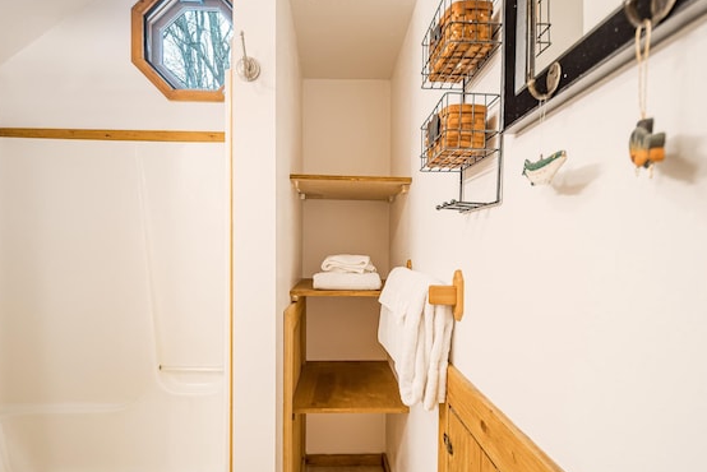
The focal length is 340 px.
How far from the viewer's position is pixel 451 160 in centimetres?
82

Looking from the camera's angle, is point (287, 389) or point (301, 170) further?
point (301, 170)

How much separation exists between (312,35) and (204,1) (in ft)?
2.53

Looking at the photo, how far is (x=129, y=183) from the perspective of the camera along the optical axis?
179 cm

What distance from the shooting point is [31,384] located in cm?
174

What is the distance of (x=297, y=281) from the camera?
1.74 metres

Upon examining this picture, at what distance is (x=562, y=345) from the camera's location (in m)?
0.49

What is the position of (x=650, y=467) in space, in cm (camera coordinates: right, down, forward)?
(31, 24, 35)

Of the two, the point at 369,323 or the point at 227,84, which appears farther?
the point at 369,323

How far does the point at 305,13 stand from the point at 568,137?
4.35 feet

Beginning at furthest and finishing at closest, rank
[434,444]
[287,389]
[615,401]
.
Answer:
[287,389] > [434,444] > [615,401]

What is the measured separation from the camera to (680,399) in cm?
32

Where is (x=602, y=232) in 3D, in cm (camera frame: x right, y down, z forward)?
(31, 0, 42)

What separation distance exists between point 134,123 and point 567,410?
2.14m

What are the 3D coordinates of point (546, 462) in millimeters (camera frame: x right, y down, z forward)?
(290, 341, 498)

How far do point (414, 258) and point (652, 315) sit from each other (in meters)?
1.00

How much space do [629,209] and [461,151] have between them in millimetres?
411

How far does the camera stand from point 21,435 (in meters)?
1.68

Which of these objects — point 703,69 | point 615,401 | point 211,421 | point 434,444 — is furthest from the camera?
point 211,421

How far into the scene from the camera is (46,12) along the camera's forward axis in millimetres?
1698

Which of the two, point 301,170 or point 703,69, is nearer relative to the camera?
point 703,69

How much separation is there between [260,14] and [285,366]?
1.20 meters

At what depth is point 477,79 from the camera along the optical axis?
2.70 ft
